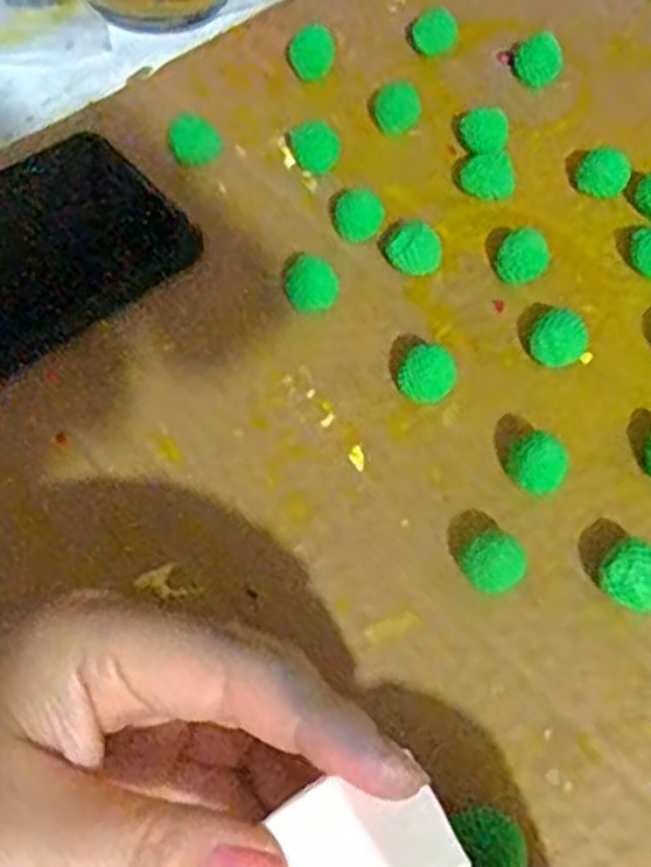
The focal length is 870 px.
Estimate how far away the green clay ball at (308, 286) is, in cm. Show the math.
Endpoints: (310, 254), (310, 313)
Actual size ≈ 2.2 cm
Apparent size = 313 - 254 = 59 px
Distance = focal length * actual size / apparent size = 870 * 2.2 / 59 = 32.4 cm
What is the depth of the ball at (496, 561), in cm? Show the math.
Endpoints: (474, 536), (514, 587)
Actual size ≈ 2.0 cm
Apparent size = sqrt((514 - 474)^2 + (587 - 536)^2) = 65 px
Distance = focal length * actual size / apparent size = 870 * 2.0 / 65 = 26.8 cm
